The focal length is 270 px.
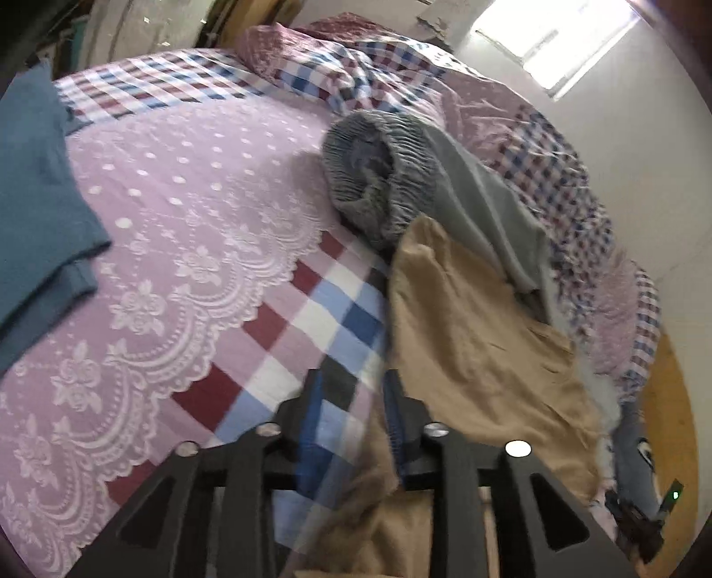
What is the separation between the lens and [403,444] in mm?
72

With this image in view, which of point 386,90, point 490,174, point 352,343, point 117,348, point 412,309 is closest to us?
point 117,348

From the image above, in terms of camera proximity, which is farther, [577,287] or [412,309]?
[577,287]

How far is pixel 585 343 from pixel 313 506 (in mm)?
774

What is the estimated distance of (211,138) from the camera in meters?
0.197

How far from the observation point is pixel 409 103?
37.3cm

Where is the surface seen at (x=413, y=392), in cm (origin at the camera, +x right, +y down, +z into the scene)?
(3.7, 4.9, 15.3)

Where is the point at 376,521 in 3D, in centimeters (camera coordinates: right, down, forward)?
(1.1, 9.0, 9.0)

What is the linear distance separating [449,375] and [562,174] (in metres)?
0.710

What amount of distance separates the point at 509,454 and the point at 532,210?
611 mm

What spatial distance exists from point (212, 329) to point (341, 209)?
0.529ft

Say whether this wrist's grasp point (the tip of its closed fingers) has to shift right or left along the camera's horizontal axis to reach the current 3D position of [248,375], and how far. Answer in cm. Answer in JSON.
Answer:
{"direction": "left", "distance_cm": 4.3}

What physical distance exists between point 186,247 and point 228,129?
188 mm

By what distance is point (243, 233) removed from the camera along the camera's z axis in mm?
161

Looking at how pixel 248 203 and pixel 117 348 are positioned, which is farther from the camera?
pixel 248 203

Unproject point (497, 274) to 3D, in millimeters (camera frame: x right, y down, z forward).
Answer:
(185, -44, 308)

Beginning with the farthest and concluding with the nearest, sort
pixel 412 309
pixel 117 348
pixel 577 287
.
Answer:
1. pixel 577 287
2. pixel 412 309
3. pixel 117 348

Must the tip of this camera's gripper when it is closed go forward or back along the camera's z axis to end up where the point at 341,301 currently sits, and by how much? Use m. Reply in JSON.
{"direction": "forward", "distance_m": 0.045}

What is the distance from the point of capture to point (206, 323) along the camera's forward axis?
4.26 inches

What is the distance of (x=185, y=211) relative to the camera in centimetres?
13.8

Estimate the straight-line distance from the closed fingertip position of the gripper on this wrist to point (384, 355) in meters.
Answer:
0.046

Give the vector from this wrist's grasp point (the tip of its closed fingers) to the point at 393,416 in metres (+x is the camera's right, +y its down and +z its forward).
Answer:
(0.015, 0.003, -0.042)

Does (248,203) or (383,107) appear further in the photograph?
(383,107)

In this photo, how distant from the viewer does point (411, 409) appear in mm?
88

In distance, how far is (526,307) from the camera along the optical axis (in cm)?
35.7

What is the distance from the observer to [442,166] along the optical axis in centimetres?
24.0

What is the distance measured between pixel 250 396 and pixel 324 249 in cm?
12.6
